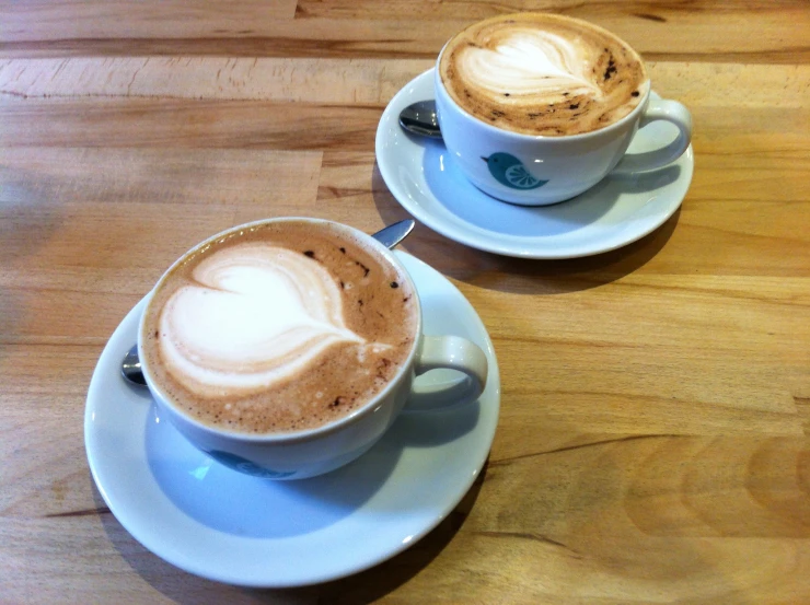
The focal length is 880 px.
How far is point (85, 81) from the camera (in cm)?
53.3
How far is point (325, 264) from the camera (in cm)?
34.0
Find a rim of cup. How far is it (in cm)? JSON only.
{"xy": [304, 431], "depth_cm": 28.9}
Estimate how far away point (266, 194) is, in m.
0.460
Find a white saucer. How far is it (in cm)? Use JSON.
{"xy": [288, 512], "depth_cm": 32.2}
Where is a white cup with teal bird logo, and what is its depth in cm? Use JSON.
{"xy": [548, 153], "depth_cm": 40.1}
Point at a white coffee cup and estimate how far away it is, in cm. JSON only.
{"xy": [342, 429], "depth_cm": 29.3}
